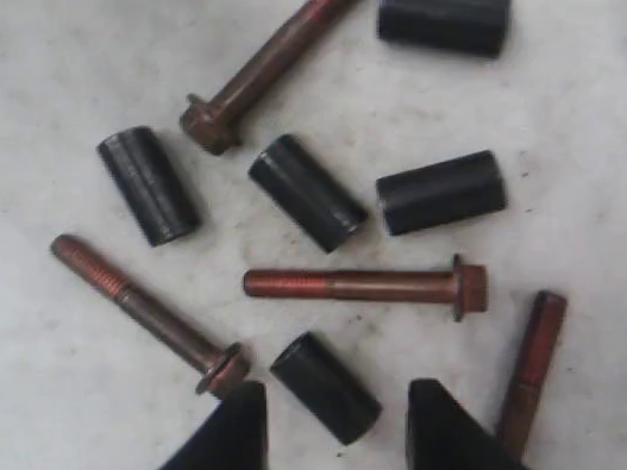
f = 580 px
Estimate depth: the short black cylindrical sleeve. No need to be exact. 18 centimeters
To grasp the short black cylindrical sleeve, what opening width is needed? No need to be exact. 2 centimeters
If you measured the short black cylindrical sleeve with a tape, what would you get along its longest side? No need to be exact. 4 centimeters
